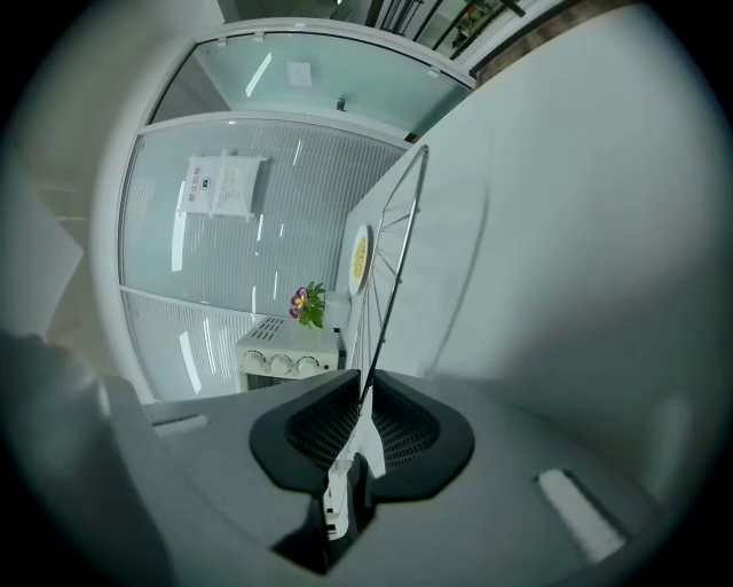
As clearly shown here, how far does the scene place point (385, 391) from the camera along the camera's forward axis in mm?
84

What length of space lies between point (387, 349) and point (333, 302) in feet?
0.77

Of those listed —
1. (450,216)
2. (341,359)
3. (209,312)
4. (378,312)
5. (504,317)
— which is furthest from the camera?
(209,312)

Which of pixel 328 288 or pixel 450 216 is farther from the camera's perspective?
pixel 328 288

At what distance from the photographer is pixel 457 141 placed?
0.11 meters

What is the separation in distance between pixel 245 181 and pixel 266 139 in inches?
9.84

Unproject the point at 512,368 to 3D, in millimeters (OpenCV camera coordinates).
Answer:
(66, 37, 62)

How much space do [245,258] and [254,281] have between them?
0.13m

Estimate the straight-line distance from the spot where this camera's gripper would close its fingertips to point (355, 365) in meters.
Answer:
0.22

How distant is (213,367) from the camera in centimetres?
85.3

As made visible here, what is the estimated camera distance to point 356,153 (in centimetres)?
76.8

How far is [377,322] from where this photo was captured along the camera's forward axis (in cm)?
23.5

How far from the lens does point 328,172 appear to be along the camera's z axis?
30.20 inches

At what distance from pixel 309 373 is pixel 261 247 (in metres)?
0.71

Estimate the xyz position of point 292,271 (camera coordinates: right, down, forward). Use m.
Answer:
(-0.389, -0.091, 0.848)

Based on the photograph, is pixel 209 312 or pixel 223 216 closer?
pixel 223 216

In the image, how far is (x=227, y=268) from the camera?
75.8cm

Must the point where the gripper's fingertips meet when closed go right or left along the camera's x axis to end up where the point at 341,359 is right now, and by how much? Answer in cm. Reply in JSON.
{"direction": "left", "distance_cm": 6.1}

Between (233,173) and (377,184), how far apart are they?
0.84 meters

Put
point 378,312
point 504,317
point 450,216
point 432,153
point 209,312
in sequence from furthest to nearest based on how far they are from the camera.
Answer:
1. point 209,312
2. point 378,312
3. point 432,153
4. point 450,216
5. point 504,317

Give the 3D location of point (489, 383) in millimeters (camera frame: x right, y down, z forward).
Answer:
(62, 48, 71)

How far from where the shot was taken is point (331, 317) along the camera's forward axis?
0.41 metres

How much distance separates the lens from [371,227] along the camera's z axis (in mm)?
322

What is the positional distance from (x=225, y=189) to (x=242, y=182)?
0.323 feet

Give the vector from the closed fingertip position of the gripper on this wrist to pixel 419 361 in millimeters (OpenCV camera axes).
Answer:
(49, 7, 26)

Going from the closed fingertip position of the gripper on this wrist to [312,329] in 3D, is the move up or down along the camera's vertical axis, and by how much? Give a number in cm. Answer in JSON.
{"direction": "down", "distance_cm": 7.1}
